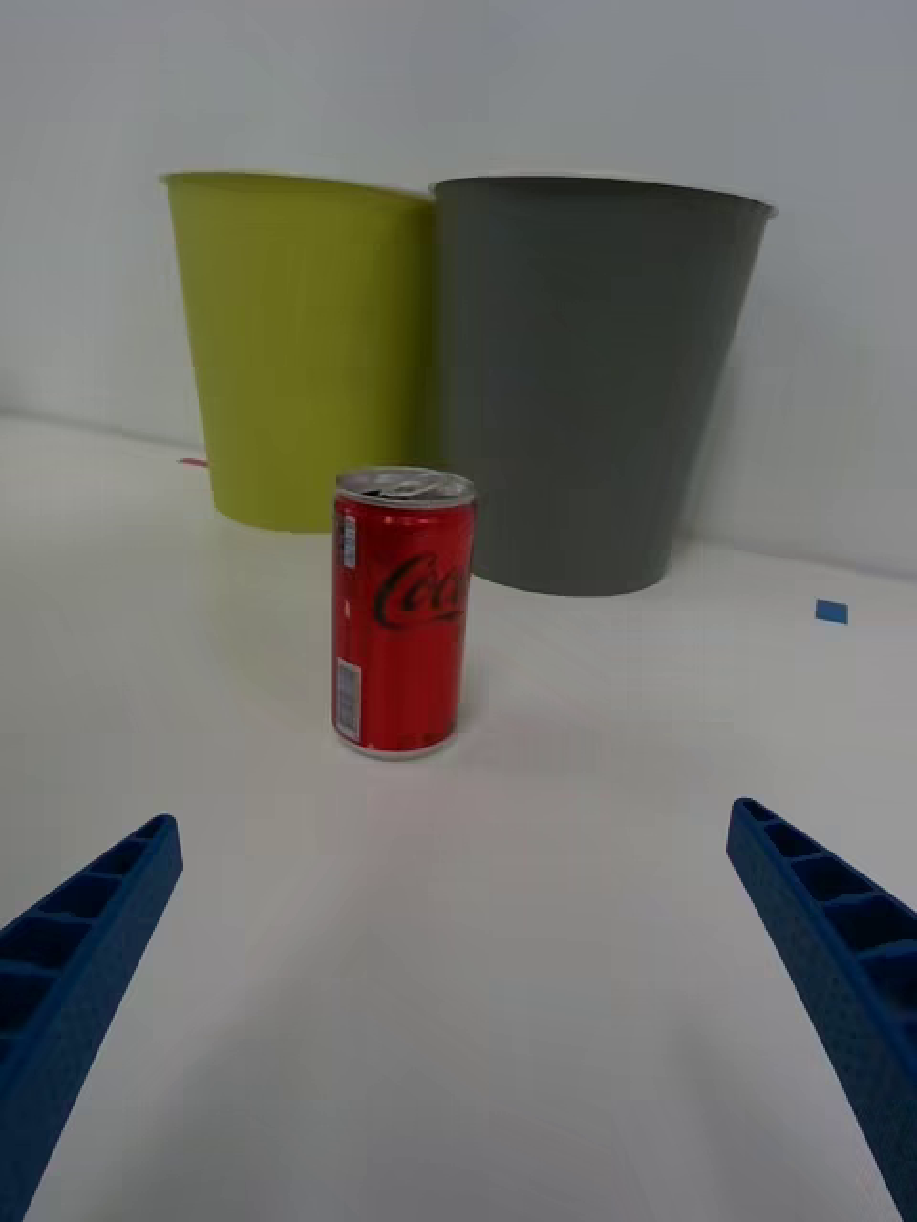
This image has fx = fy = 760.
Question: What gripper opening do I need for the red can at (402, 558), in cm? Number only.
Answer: 4.8

